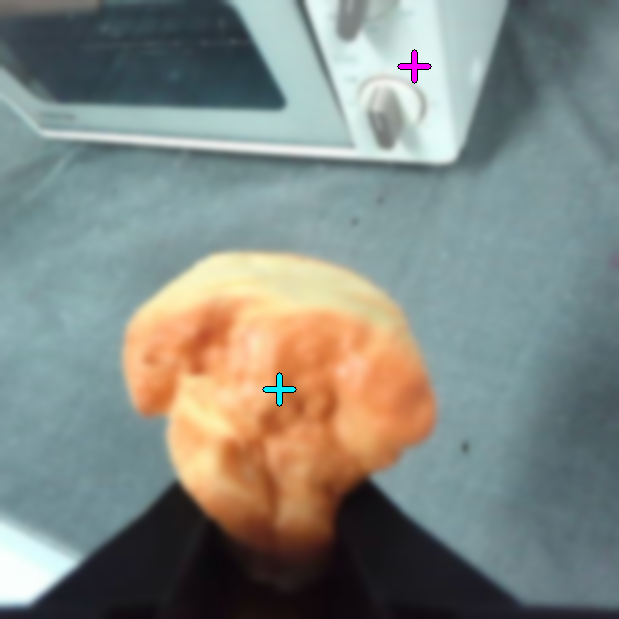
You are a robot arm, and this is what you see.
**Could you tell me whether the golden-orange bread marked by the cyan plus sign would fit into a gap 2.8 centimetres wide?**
No

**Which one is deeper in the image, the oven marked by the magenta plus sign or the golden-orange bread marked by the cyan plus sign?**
The oven

